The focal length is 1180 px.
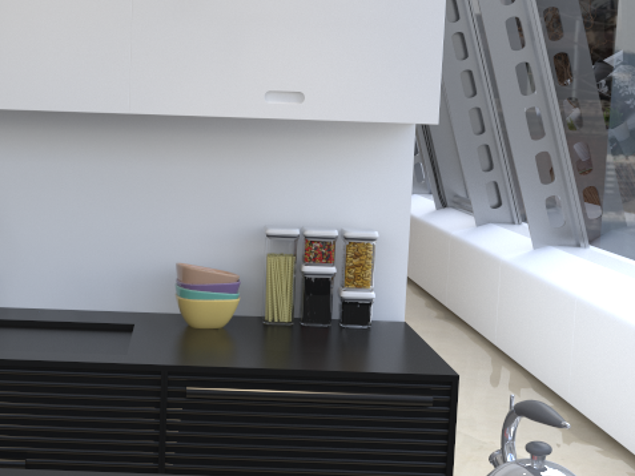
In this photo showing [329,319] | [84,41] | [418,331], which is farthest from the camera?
[418,331]

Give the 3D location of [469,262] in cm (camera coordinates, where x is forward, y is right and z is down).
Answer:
(881, 109, 18)

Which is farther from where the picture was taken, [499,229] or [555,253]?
[499,229]

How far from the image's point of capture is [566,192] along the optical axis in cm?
792

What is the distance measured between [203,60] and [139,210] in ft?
2.06

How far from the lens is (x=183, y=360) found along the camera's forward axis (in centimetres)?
320

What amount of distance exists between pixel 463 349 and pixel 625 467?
2624mm

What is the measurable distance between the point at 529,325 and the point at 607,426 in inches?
56.0

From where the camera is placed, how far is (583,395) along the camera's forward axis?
6.24 meters

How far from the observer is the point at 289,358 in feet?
10.9

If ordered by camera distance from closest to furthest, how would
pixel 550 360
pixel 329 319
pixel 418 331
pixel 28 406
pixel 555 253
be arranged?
pixel 28 406, pixel 329 319, pixel 550 360, pixel 555 253, pixel 418 331

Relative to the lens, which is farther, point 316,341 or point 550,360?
point 550,360

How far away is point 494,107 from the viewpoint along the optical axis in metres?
9.29

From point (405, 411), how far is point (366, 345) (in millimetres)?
382

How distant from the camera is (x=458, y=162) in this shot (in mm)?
10876

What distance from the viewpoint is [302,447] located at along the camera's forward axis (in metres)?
3.21

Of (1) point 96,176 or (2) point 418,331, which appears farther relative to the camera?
(2) point 418,331

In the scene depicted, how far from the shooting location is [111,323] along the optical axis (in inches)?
145

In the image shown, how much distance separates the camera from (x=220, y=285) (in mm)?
3647

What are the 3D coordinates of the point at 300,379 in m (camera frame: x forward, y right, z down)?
(3.19, -0.05, 0.38)

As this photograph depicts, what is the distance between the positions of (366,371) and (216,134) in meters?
1.09

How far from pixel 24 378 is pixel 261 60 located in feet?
3.89

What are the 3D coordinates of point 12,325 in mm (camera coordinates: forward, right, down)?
(3662, -964, 277)
